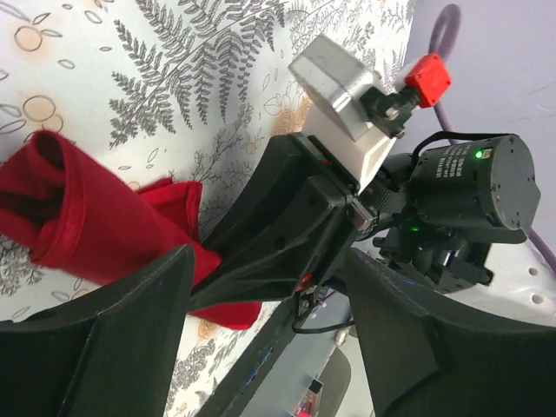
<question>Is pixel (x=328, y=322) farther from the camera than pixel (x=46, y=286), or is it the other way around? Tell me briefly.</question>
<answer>For pixel (x=328, y=322) versus pixel (x=46, y=286), the deeper object is pixel (x=328, y=322).</answer>
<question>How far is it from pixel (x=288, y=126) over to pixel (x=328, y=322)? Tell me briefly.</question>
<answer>As the crow flies, pixel (x=288, y=126) to pixel (x=328, y=322) is 58.0 centimeters.</answer>
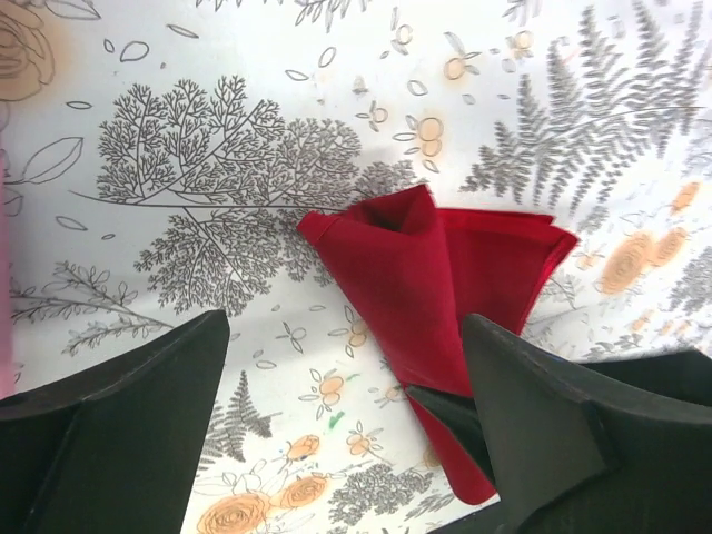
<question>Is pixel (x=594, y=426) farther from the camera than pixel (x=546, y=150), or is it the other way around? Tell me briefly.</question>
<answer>For pixel (x=594, y=426) versus pixel (x=546, y=150), the deeper object is pixel (x=546, y=150).</answer>
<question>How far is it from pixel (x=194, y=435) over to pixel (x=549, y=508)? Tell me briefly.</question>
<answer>As the crow flies, pixel (x=194, y=435) to pixel (x=549, y=508) is 9.0 centimeters.</answer>
